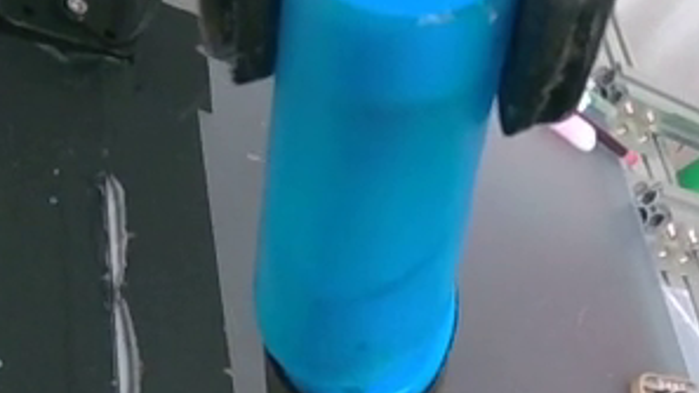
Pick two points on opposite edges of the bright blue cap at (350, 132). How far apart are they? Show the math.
Actual span ~ 1.5 cm
Edge pixels: (274, 118), (478, 157)
Apparent span = sqrt((478 - 274)**2 + (157 - 118)**2) = 208 px
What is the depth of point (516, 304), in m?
0.581
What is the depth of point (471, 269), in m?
0.568
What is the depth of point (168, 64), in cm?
48.0
